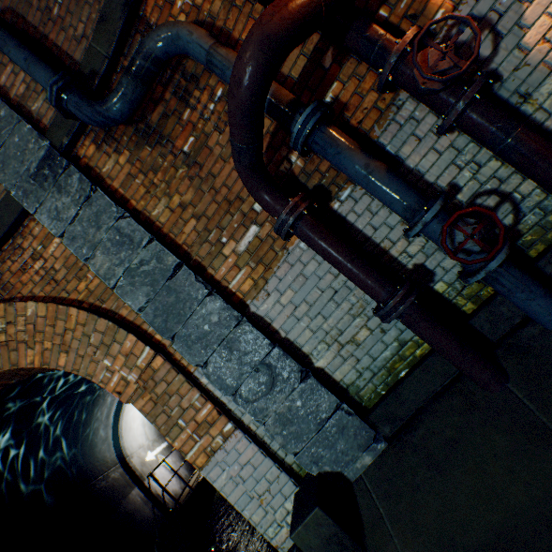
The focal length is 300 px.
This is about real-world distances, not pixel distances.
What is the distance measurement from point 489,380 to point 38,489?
8523 millimetres

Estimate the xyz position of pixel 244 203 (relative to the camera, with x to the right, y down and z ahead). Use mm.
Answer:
(-295, -673, 2820)

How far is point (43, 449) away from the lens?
6.58 metres

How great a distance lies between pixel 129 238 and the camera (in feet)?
9.56

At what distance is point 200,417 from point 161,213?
2031mm

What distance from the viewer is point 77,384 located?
6858 millimetres

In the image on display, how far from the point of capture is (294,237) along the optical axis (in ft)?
8.93

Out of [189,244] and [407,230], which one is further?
[189,244]

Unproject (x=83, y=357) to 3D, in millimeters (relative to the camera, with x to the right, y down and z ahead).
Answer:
(-1992, 848, 3126)

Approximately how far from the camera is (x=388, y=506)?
2.19 m

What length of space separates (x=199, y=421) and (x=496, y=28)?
3.75 m

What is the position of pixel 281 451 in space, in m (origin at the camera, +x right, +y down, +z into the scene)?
(0.06, 1.66, 2.81)

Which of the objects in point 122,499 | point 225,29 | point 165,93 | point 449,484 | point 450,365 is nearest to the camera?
point 449,484

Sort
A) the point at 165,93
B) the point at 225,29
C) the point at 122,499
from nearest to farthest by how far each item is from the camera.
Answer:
the point at 225,29
the point at 165,93
the point at 122,499

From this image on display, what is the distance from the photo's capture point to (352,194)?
2.51 meters

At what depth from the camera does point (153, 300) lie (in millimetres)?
2863

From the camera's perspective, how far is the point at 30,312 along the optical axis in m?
3.08

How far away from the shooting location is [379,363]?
104 inches

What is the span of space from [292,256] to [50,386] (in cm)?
609

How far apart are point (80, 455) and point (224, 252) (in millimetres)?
8362

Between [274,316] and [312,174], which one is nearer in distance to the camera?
[312,174]

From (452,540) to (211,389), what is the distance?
2.12 meters

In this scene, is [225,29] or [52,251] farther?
[52,251]
